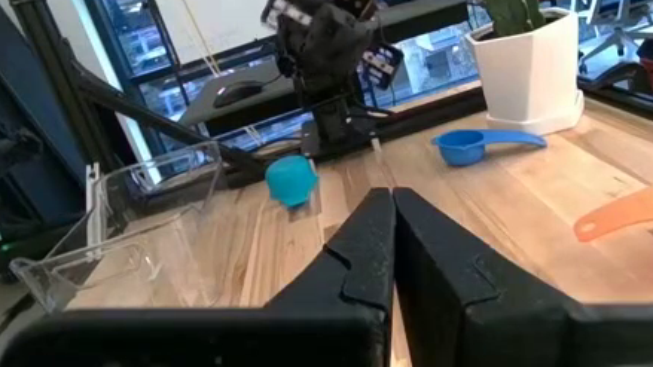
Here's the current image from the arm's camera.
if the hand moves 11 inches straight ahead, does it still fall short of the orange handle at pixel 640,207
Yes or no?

No

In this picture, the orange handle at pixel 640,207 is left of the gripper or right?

Right

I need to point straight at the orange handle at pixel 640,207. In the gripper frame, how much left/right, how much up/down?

Right by 7.9 inches; down by 4.8 inches

